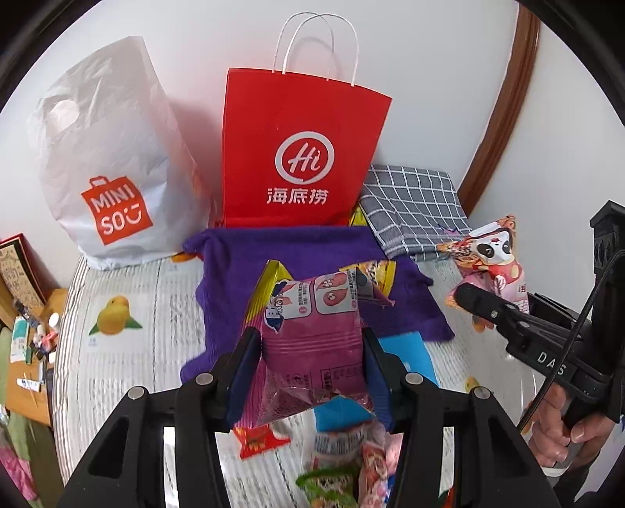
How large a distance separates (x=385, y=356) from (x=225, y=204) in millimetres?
315

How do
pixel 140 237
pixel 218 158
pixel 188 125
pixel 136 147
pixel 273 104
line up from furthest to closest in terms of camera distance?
pixel 218 158 > pixel 188 125 > pixel 140 237 > pixel 273 104 > pixel 136 147

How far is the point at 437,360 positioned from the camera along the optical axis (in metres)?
0.311

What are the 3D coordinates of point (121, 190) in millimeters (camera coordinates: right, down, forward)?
(-229, -99, 216)

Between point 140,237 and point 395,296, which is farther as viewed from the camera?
point 395,296

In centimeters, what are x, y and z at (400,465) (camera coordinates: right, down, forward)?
(2.5, 5.1, 4.5)

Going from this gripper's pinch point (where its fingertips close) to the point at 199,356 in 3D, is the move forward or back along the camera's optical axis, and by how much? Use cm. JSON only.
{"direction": "forward", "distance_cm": 9.7}

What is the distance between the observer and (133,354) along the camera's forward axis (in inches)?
8.90

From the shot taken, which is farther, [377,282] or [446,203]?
[446,203]

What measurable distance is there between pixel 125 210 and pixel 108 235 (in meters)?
0.048

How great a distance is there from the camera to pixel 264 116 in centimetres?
24.3

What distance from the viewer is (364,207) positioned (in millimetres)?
428

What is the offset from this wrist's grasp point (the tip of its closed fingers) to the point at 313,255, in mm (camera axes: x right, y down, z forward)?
(10, -62, 269)

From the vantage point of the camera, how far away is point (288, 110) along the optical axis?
0.804ft

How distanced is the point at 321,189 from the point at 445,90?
41.4 cm

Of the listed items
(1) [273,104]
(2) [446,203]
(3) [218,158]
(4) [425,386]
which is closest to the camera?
(4) [425,386]

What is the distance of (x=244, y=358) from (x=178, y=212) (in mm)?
274

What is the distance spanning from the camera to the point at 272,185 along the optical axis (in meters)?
0.330

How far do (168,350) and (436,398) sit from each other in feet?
0.937

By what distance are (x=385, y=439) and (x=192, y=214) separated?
1.274 ft

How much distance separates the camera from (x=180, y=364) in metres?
0.239

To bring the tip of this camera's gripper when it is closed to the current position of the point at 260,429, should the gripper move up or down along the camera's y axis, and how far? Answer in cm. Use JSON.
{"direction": "down", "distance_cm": 12.0}

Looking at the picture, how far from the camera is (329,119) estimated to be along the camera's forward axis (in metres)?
0.269

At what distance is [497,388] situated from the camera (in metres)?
0.282

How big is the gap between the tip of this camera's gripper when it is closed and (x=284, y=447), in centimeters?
17.0

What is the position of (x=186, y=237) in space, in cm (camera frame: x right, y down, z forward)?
(-18.2, -5.1, 32.6)

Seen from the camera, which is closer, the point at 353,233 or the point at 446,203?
the point at 353,233
